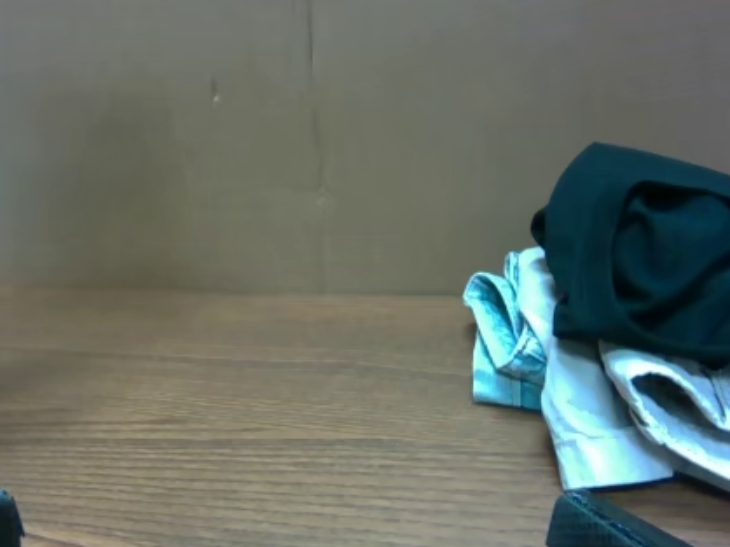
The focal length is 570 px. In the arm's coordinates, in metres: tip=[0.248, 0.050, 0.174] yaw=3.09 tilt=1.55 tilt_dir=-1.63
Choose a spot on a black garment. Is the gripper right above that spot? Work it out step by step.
Black garment: pixel (685, 250)
Going straight down, the gripper lands: below the image
Gap right in the image: about 0.234 m
Gap up in the image: about 0.244 m
Image right, in the arm's axes = (cos(yaw), sin(yaw)) = (cos(3.09), sin(3.09)) = (-0.999, 0.052)
Image up, in the arm's axes = (-sin(yaw), cos(yaw)) = (-0.052, -0.999)
Move = gap right * image right + gap up * image up = 0.234 * (-0.999, 0.052) + 0.244 * (-0.052, -0.999) = (-0.246, -0.232) m
New position = tip + move = (0.248, 0.050) + (-0.246, -0.232) = (0.002, -0.182) m
Length of the move = sqrt((-0.246)^2 + (-0.232)^2) = 0.338 m
Lined up (within 0.02 m)? 0.338 >= 0.02, so no
